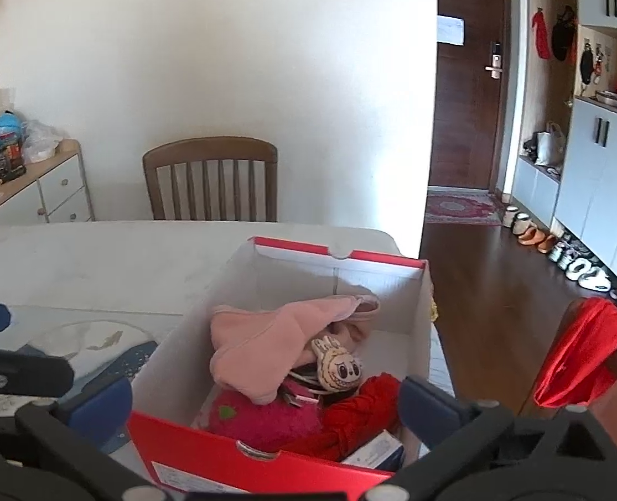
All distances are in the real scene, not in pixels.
What's the length of the vector from pixel [379, 46] to pixel [122, 67]? Tell me briefly. About 0.88 m.
Checking: how far is pixel [122, 67] from my camera right now? Tell me briefly. Maybe 1.25 m.
Give the depth of pixel [297, 47] relative to the camera. Tell me briefly. 1.25 m.
Is it pixel [93, 103] or pixel [35, 334] that's closer to the camera? Answer in a sentence. Pixel [35, 334] is closer.
What is the distance between pixel [497, 339] and pixel [35, 334], measured point to point? Tell me briefly. 1.70 m or so.
